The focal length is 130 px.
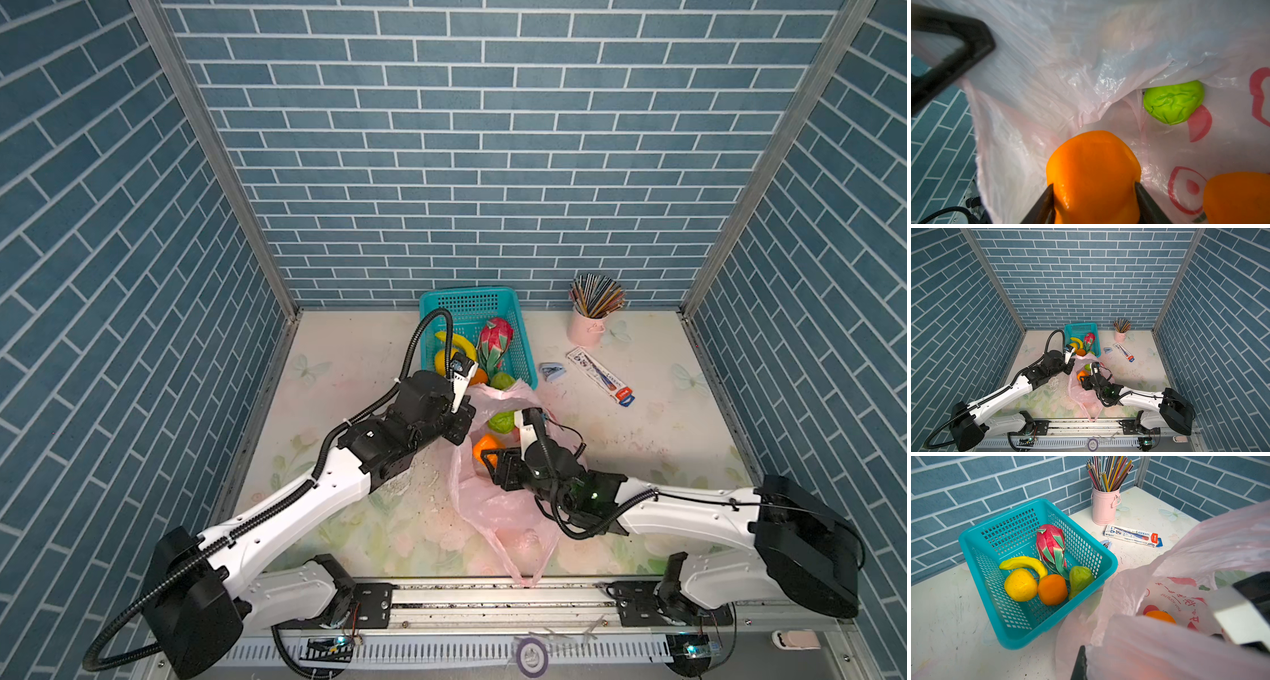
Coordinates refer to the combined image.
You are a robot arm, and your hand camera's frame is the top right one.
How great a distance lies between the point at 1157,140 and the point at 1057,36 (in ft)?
0.640

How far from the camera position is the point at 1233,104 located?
0.168 m

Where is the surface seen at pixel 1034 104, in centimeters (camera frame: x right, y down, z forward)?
(-4.7, -0.5, 10.9)

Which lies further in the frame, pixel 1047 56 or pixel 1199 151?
pixel 1199 151

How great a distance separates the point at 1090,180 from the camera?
0.245 ft

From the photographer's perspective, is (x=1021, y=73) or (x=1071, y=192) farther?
(x=1021, y=73)

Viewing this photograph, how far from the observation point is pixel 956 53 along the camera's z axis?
0.223 ft

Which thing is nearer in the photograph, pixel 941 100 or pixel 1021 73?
pixel 1021 73

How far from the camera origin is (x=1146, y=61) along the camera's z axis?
3.84 inches

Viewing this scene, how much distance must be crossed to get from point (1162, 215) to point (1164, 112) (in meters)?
0.141

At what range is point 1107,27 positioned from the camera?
0.275ft

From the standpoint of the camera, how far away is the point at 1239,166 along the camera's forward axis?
0.142m

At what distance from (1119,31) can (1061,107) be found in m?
0.072

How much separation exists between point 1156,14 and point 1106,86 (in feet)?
0.176

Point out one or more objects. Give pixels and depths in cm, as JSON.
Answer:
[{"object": "orange", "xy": [1092, 159], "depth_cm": 8.3}]

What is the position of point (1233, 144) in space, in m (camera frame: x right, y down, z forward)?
(0.176, 0.038, 0.152)

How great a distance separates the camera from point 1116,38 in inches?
3.49

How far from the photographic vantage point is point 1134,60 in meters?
0.097
